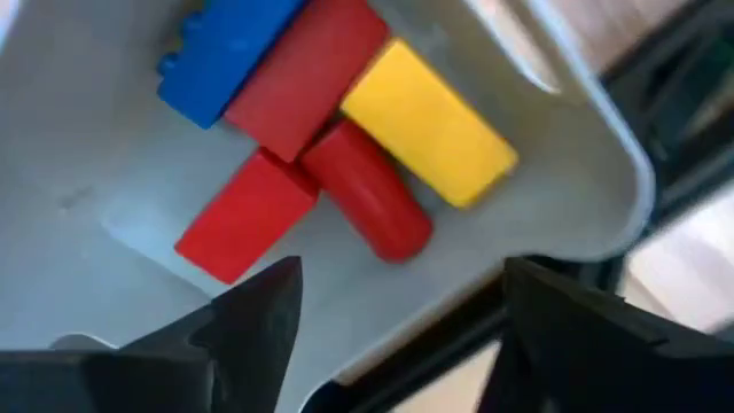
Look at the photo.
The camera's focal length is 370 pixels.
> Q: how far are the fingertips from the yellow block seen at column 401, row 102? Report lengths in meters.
0.064 m
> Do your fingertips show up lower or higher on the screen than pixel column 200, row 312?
Higher
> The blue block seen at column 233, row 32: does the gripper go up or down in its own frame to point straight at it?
Up
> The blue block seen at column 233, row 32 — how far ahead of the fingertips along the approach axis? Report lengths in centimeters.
4.7 cm
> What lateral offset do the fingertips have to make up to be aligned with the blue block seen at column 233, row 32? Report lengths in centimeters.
Left: 6.0 cm
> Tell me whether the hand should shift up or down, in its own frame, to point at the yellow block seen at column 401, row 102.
Up
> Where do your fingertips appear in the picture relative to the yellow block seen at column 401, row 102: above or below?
Below
